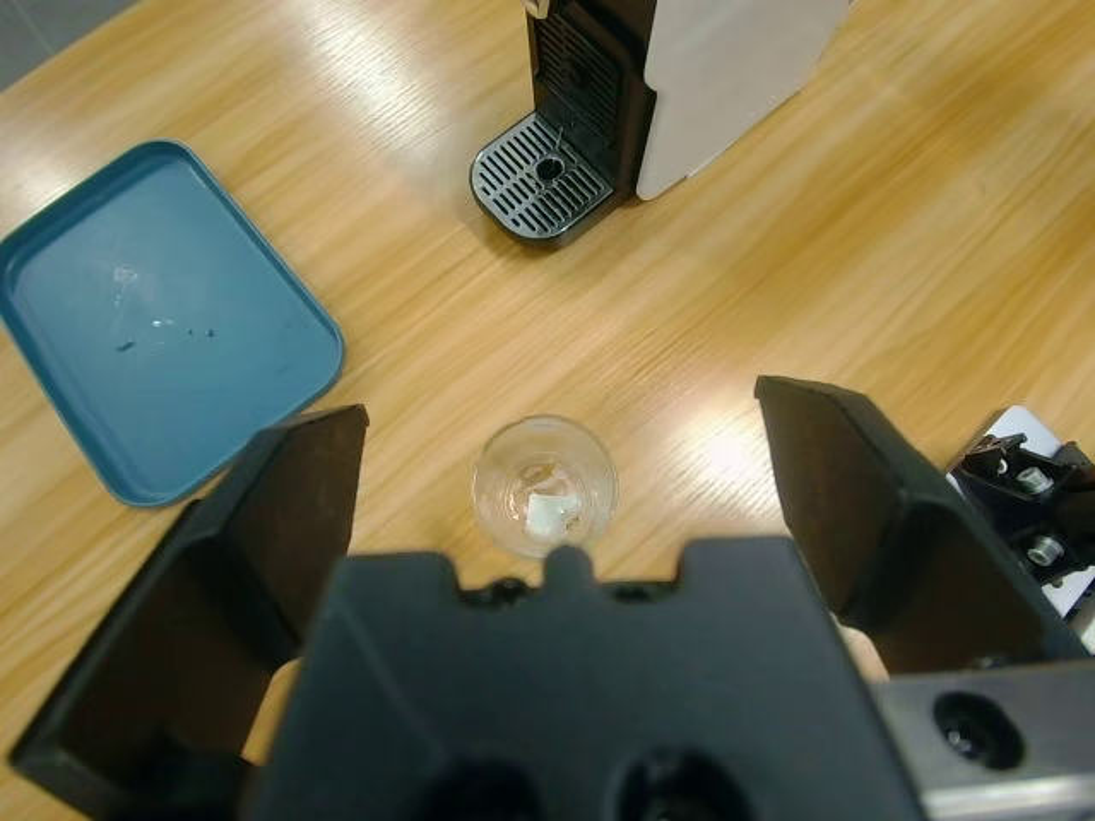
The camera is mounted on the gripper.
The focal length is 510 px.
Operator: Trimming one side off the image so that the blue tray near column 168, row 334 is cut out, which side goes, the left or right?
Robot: left
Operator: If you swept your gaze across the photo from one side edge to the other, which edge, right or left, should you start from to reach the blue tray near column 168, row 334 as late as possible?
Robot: right
